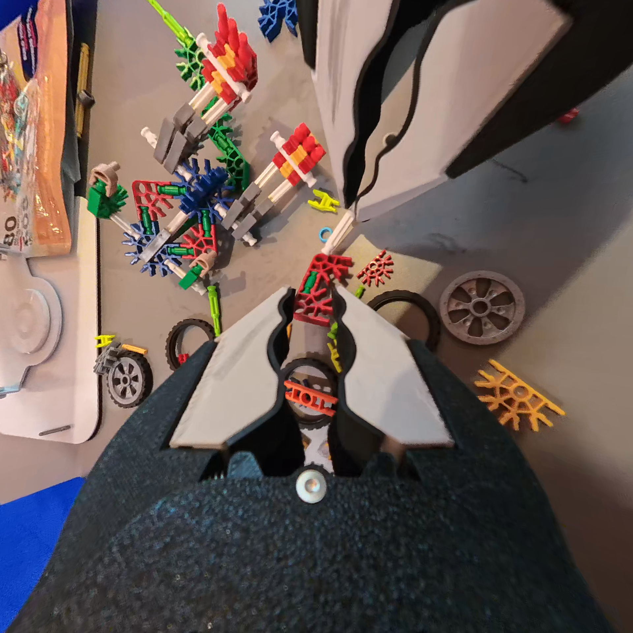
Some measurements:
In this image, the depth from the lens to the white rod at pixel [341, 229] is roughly 155 mm.
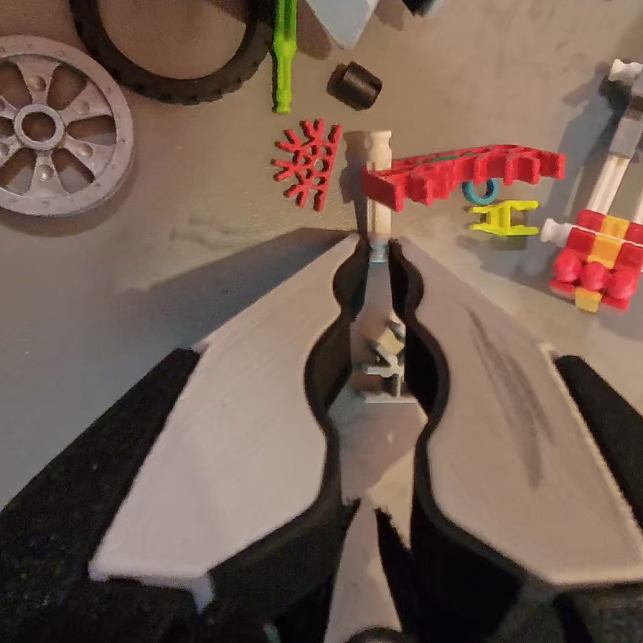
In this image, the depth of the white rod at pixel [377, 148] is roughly 138 mm.
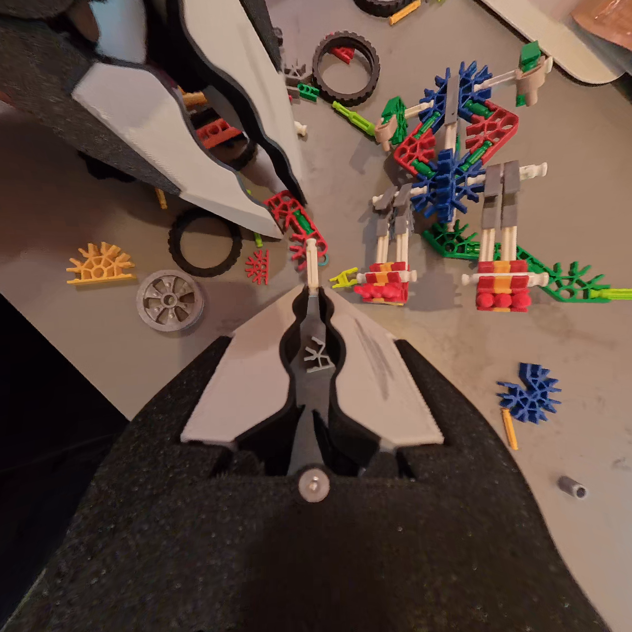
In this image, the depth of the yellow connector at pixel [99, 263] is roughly 165 mm.
